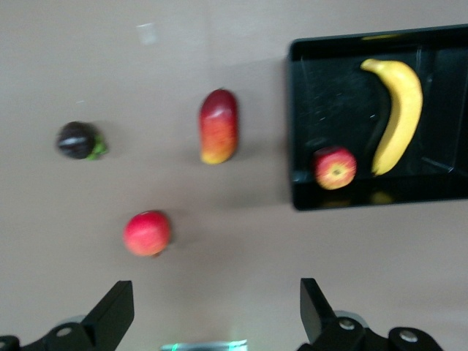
**Question:** To push the dark-red-and-yellow mango toward the plain red pomegranate, should I put my hand on the right or left side of the dark-red-and-yellow mango, as seen from the camera?
**Answer:** right

**Question:** Hit the banana sideways toward the nearest side edge of the frame. Which way is that, left or right?
**Answer:** right

**Question:** From the camera's view, which side of the apple should I push, left or right, to slide it away from the plain red pomegranate?
**Answer:** left

**Question:** A gripper heading camera-left to come level with the banana halts here. Which error is this, overshot or stopped short?
**Answer:** overshot

**Question:** If the gripper visits the apple and then comes home, is the outward part of the trip rightward as seen from the wrist camera?
**Answer:** yes

**Question:** For the longest reach from an image edge to the bin at pixel 306,87, should the arm enter from the right or left edge?
**Answer:** left

